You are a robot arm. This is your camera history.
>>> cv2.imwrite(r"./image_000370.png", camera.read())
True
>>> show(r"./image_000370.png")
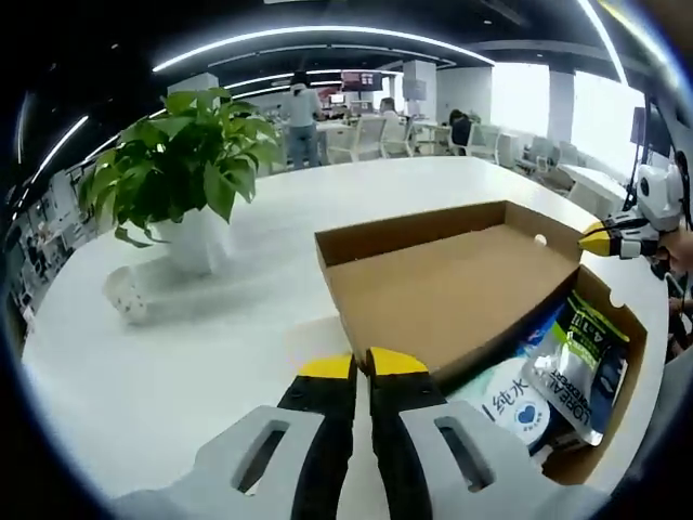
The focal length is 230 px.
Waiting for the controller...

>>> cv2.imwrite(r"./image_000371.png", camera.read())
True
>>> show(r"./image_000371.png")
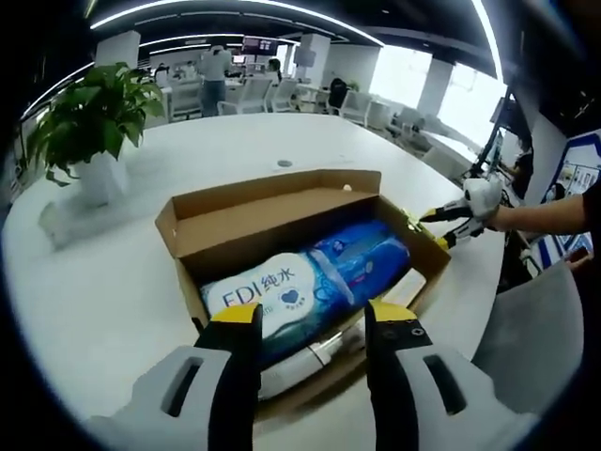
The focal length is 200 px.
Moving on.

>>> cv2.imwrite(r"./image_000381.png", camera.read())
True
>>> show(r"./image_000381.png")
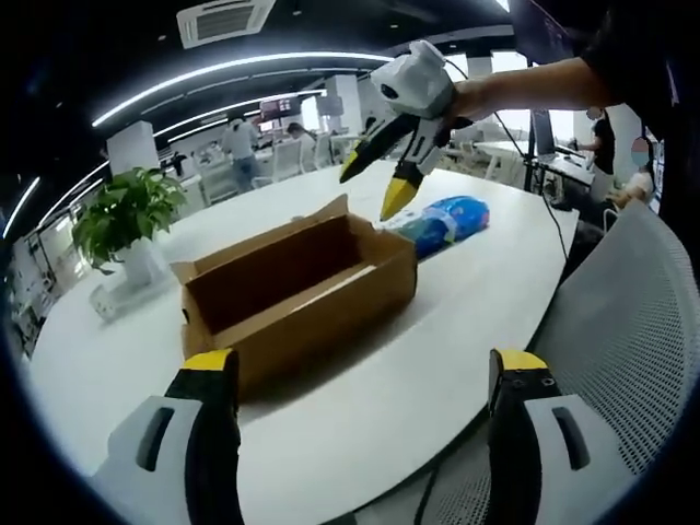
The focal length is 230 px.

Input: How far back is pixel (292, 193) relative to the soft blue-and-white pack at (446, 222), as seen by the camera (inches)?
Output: Around 18.0 inches
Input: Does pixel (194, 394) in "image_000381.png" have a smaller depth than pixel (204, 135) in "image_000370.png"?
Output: Yes
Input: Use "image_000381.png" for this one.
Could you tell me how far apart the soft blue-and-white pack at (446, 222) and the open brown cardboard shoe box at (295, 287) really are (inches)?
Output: Around 11.6 inches
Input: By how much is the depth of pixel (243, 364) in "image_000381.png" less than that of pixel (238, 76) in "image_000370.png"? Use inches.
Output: 151.1 inches
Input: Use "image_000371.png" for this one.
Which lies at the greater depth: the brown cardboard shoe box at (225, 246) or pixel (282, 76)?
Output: Pixel (282, 76)
